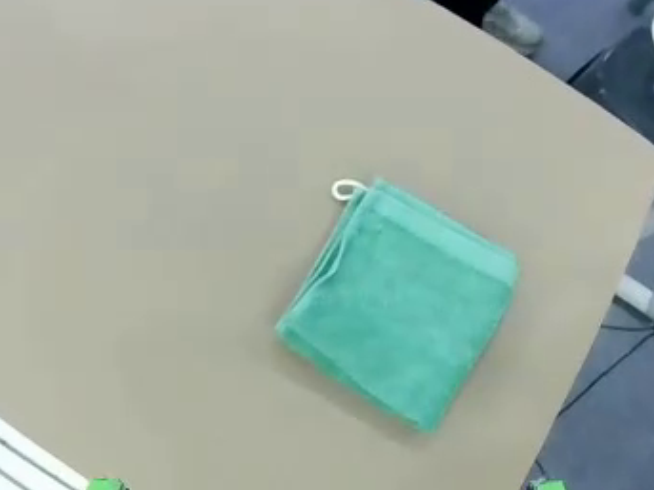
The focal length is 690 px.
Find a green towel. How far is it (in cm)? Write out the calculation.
Location: (399, 307)
Opposite edges: (351, 387), (449, 219)
Size in pixels = √((449 − 351)² + (387 − 219)²) = 194 px
True size ≈ 18.0 cm
Distance = focal length × true size / size in pixels = 690 × 18.0 / 194 = 64.0 cm
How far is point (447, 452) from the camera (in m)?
0.618
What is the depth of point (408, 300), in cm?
60.9
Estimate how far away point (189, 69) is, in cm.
65.9
